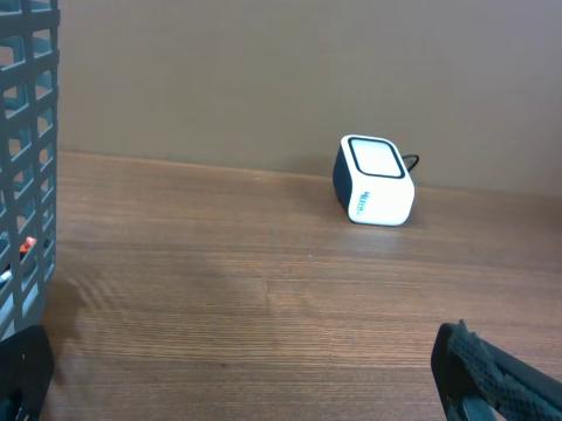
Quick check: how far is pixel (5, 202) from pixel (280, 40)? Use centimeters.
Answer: I'd say 46.5 cm.
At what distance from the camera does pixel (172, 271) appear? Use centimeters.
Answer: The depth is 37.5 cm.
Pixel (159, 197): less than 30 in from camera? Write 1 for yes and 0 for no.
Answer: 1
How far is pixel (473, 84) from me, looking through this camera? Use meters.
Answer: Roughly 0.637 m from the viewpoint.
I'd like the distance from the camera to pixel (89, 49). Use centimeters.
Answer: Looks like 51.8 cm.
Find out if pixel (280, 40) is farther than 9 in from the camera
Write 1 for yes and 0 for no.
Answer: 1
